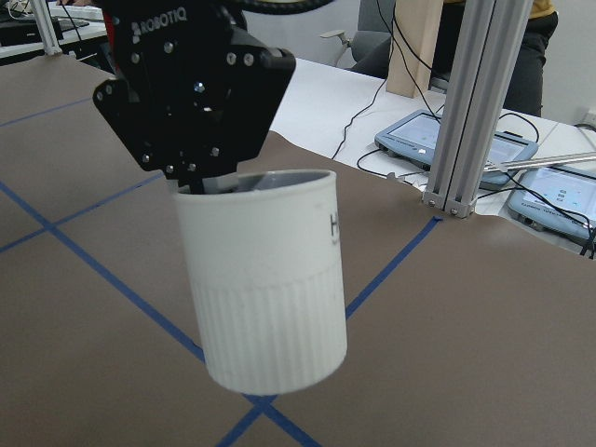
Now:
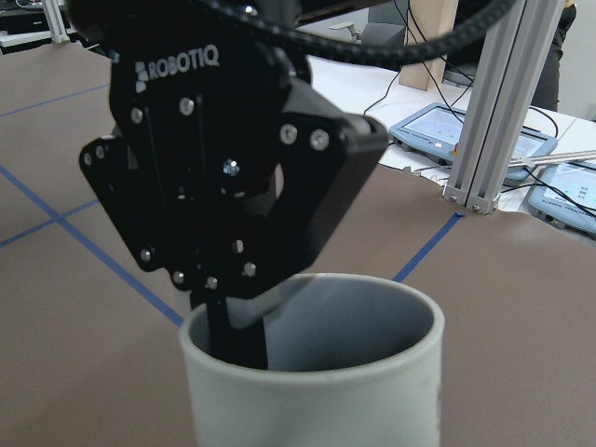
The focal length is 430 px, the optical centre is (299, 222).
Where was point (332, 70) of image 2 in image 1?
[321, 78]
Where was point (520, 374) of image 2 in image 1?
[490, 369]
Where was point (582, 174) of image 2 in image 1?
[561, 178]
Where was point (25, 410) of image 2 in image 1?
[18, 409]
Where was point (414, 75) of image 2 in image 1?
[401, 83]
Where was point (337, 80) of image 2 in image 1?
[326, 88]
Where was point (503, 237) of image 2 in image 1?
[479, 239]
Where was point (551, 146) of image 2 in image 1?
[532, 151]
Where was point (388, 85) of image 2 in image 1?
[375, 92]
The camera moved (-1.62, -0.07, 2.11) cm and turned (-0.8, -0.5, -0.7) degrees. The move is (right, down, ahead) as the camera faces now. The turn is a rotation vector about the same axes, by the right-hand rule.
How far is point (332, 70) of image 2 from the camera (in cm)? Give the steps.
Match in image 1: (321, 78)
Lens distortion: small
Corrected for the turn = (321, 78) rotated by (0.8, 0.5, 0.7) degrees = (327, 72)
Shift in x = 327 − 332 = -5 px, too small to triangulate
Depth by eye ≈ 134.5 cm
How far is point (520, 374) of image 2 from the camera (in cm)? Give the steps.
Match in image 1: (490, 369)
Lens distortion: small
Corrected for the turn = (490, 369) rotated by (0.8, 0.5, 0.7) degrees = (492, 365)
Shift in x = 492 − 520 = -28 px
Pixels from centre = 492 − 299 = 193 px
Depth = (focal length × move right − pixels from centre × move ahead) / shift = (430 × (-1.62) − 193 × 2.11) / (-28) = (-696.6 − 407.23) / (-28) = -1103.83 / (-28) = 39.4 cm
